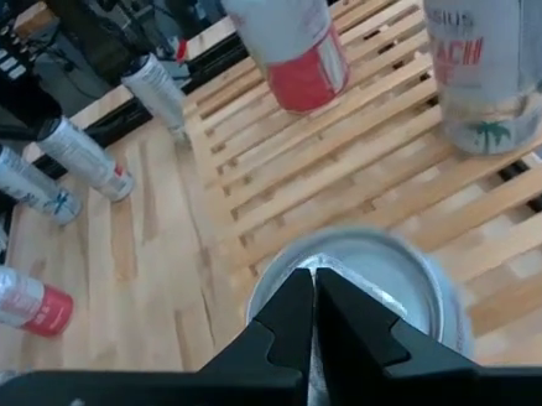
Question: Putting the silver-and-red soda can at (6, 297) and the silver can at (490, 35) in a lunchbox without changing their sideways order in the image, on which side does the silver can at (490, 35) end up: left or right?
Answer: Right

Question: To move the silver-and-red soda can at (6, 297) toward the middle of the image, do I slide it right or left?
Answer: Right

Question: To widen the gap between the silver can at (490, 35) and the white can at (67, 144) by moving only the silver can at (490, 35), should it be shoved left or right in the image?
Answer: Right

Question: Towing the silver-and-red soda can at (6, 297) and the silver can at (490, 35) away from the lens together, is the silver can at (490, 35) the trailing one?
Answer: Yes

